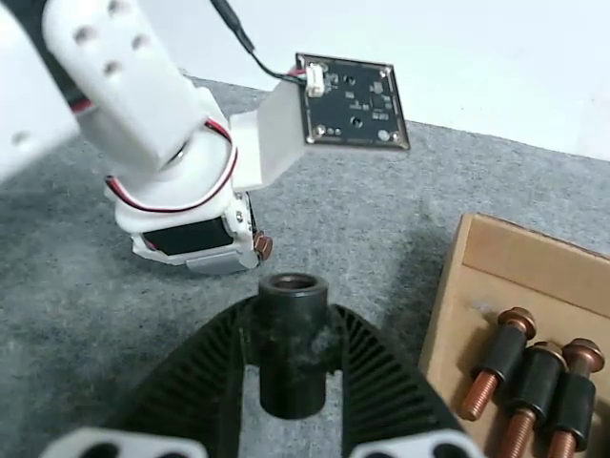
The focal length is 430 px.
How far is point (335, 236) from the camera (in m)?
0.29
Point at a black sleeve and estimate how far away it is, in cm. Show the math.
Location: (292, 353)
Edge pixels: (250, 355), (341, 333)
Size in the image = √((341 − 250)² + (355 − 333)²) = 94 px
Actual size ≈ 2.4 cm
Depth = focal length × actual size / size in the image = 430 × 2.4 / 94 = 11.0 cm
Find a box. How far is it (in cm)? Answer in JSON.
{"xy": [477, 242], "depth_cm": 27.0}
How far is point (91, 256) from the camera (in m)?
0.25
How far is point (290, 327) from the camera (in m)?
0.11
